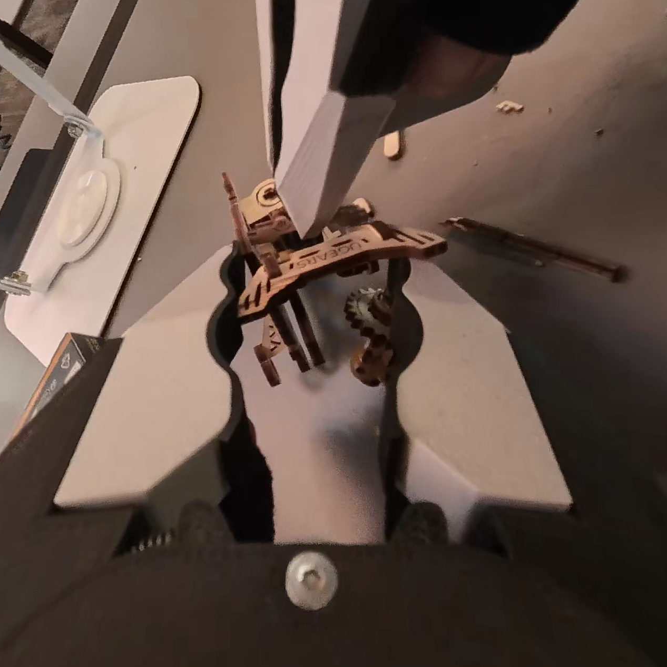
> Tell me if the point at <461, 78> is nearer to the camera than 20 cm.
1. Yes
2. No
1
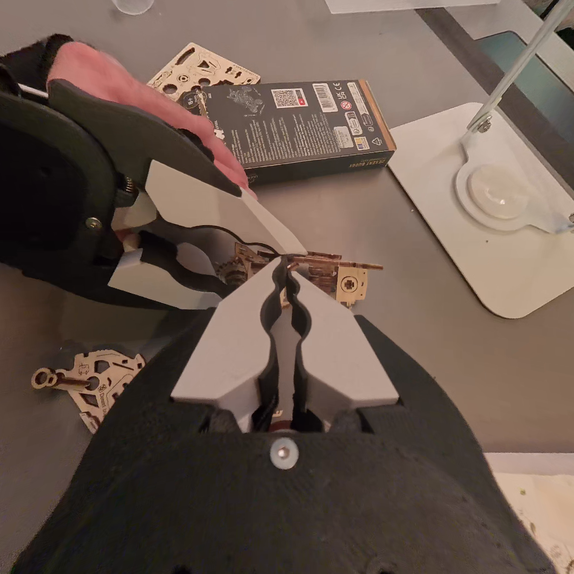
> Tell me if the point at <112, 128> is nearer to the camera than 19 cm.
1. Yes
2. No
1
